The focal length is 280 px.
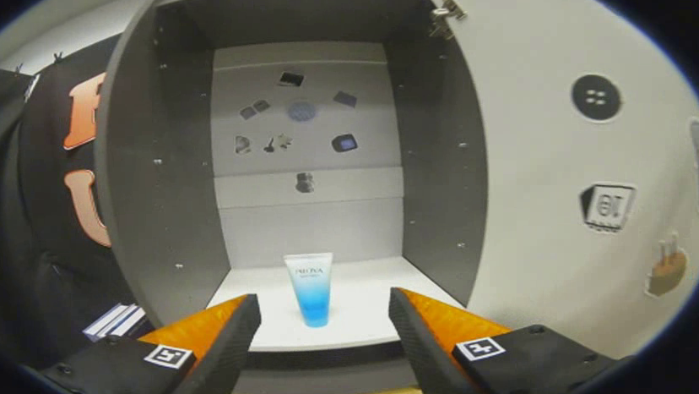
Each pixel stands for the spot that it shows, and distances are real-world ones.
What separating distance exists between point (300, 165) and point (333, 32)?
31.7 cm

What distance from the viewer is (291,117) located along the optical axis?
499mm

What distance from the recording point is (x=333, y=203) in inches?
20.79

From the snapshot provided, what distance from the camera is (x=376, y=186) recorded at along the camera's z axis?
0.538 meters

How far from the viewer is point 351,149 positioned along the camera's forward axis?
1.723ft

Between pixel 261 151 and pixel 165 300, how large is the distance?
1.145ft

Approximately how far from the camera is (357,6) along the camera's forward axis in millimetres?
361

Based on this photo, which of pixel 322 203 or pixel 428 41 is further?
pixel 322 203

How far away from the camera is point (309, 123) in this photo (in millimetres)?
507

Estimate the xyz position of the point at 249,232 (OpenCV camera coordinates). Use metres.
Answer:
(-0.192, 0.079, 0.505)

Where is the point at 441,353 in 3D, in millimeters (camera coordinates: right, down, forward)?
(36, 66, 84)

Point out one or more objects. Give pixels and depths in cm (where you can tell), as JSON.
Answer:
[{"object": "cabinet door", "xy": [559, 166]}, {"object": "tube", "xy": [309, 289], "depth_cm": 29.2}, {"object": "cabinet floor", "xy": [365, 301], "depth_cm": 38.9}]

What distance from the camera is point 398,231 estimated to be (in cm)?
55.7

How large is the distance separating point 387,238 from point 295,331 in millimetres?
302

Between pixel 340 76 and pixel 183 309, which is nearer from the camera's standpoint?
pixel 183 309

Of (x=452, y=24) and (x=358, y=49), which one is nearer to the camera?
(x=452, y=24)

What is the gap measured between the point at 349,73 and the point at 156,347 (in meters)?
0.566

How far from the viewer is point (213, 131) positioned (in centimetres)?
47.2
